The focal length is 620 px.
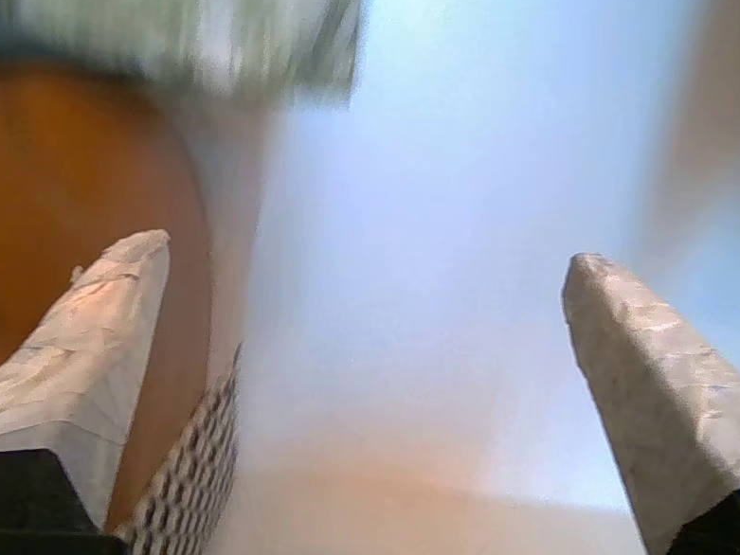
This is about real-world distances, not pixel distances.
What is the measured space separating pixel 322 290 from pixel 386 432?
0.171m

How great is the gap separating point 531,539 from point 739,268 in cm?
34.5

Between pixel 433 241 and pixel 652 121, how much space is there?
0.224 meters

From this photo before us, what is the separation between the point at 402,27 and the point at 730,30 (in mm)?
289

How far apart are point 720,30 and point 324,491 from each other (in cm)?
57.1

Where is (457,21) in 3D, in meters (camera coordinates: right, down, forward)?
(0.074, -0.224, 0.546)

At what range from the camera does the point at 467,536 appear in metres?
0.620

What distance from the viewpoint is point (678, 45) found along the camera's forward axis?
0.568 meters

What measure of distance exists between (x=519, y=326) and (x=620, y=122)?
0.711ft

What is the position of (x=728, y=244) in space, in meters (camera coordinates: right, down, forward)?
(0.352, -0.032, 0.640)

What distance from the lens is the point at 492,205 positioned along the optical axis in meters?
0.599

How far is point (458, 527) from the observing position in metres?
0.630

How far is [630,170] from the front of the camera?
60.1 cm

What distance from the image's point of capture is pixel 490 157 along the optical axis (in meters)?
0.582

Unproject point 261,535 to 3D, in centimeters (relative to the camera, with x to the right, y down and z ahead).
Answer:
(-10.1, 24.0, 56.0)

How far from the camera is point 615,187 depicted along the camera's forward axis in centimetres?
60.5

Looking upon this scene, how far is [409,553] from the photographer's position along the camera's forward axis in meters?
0.578

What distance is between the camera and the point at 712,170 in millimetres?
608
